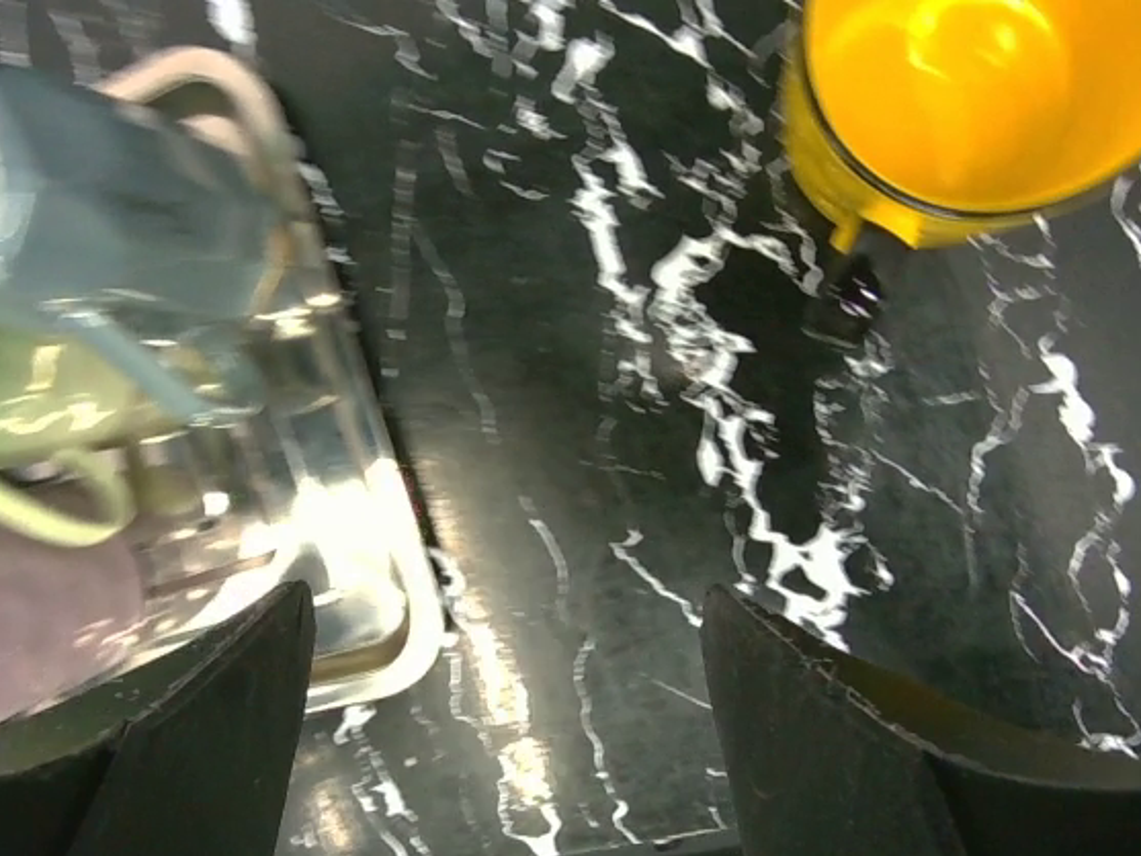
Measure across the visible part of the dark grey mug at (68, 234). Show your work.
Actual size ≈ 7.8 cm
Edges: (23, 331), (130, 105)
Size in the image = sqrt((130 - 23)^2 + (331 - 105)^2) = 250 px
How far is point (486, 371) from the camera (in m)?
0.300
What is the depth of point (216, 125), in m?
0.302
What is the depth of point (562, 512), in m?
0.303
